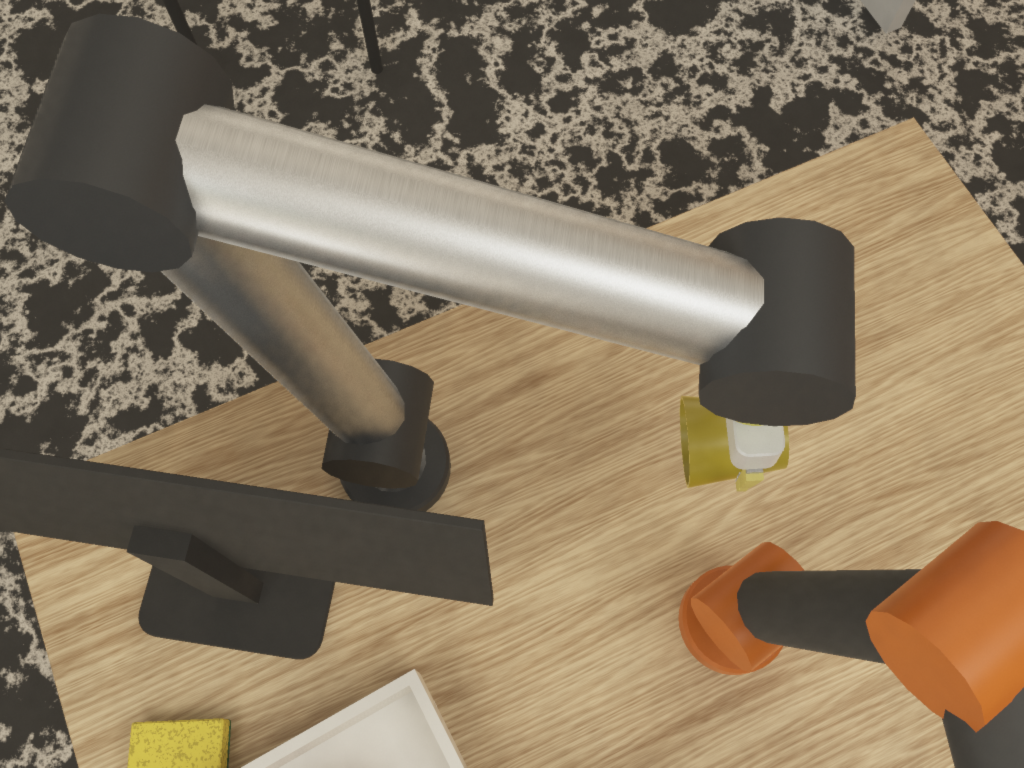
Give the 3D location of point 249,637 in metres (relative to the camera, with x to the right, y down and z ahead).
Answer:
(-0.305, 0.295, 1.101)

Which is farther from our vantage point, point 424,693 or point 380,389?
point 424,693

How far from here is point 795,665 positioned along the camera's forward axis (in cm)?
110.0

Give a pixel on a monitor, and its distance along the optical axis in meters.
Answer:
[243,534], 0.840 meters

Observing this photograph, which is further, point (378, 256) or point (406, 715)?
point (406, 715)

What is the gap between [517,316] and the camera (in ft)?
2.054

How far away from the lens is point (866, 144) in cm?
136.0

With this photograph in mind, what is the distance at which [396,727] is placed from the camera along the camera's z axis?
107.2cm

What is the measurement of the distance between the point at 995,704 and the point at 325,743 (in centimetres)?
73.5

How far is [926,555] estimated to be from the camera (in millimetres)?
1146

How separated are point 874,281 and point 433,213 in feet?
2.913

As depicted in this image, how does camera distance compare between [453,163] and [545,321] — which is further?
[453,163]

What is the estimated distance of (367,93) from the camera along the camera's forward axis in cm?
217.5

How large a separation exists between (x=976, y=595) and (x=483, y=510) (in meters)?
0.665

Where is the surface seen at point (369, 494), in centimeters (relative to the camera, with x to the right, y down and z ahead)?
(-17.1, 13.3, 113.7)

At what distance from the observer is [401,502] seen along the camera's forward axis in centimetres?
113.4

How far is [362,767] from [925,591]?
69.3cm

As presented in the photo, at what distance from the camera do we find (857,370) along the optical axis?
4.046 feet
